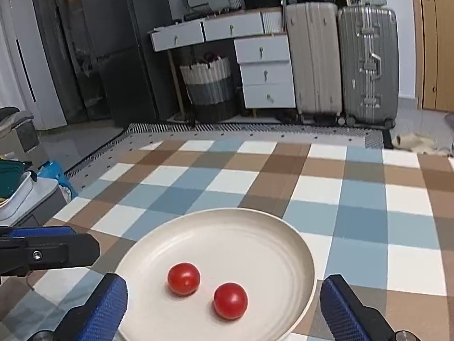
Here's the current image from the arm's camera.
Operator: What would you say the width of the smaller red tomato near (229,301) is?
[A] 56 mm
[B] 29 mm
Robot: B
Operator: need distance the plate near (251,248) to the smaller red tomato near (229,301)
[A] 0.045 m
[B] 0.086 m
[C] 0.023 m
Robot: B
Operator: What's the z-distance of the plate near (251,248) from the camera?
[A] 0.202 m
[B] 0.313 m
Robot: B
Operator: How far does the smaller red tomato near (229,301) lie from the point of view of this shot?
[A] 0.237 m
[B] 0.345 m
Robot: A
